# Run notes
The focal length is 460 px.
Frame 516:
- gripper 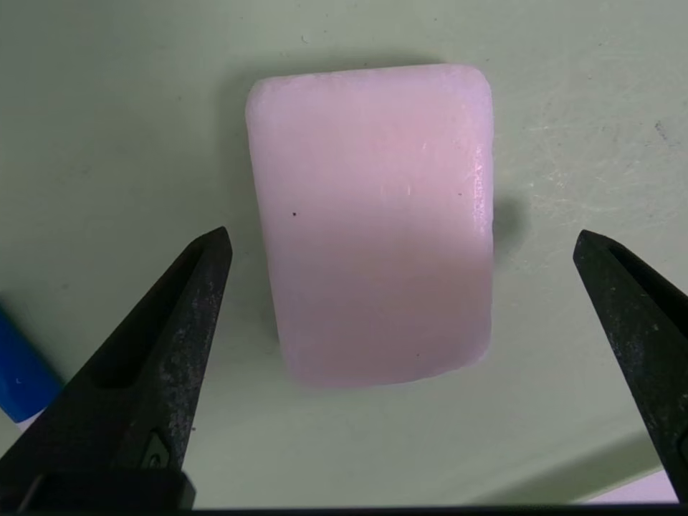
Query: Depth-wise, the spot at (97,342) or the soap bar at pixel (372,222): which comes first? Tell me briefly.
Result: Pretty sure it's the soap bar at pixel (372,222).
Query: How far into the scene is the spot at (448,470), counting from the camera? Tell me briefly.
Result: Depth: 172 millimeters.
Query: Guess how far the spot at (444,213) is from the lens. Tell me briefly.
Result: It's about 115 millimeters away.
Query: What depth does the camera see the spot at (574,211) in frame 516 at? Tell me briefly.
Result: I'd say 143 millimeters.
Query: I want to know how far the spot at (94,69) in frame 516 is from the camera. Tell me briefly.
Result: The spot at (94,69) in frame 516 sits about 132 millimeters away.
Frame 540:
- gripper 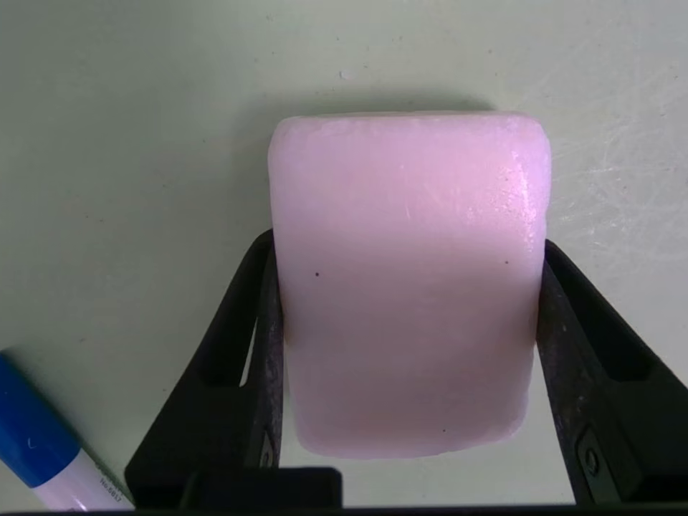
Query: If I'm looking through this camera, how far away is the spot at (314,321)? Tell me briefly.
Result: The depth is 114 millimeters.
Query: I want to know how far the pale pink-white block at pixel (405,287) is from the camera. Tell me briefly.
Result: The pale pink-white block at pixel (405,287) sits about 109 millimeters away.
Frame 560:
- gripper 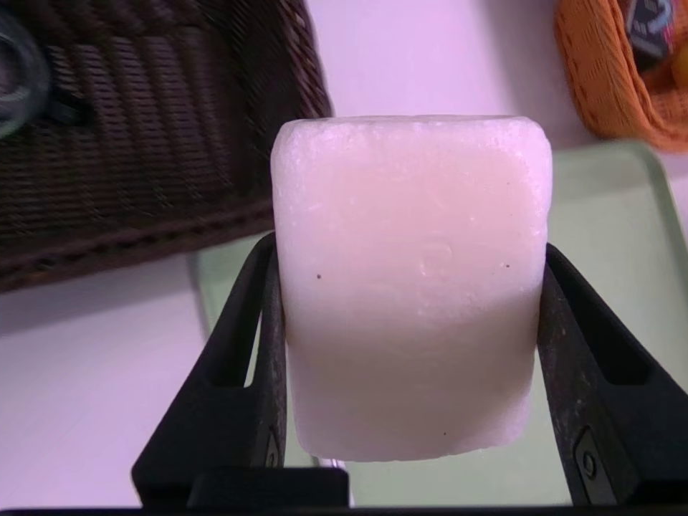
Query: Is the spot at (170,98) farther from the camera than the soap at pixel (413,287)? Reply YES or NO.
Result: YES
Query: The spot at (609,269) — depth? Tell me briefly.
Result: It's 367 millimeters away.
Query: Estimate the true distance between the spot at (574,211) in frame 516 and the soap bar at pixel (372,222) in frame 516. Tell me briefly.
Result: Approximately 71 millimeters.
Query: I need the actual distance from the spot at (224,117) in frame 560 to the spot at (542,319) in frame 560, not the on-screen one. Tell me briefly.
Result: My estimate is 283 millimeters.
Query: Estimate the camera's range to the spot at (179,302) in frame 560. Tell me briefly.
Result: That's 318 millimeters.
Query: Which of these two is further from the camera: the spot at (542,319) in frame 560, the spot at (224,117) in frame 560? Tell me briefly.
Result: Farther: the spot at (224,117) in frame 560
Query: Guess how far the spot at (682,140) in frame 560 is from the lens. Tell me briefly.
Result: Looks like 293 millimeters.
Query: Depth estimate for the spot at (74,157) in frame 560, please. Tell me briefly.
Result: It's 312 millimeters away.
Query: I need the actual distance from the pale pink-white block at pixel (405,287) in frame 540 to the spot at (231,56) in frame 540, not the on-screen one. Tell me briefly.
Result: 69 millimeters
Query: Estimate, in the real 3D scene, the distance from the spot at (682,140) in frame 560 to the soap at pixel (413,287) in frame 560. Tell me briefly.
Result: ~291 millimeters
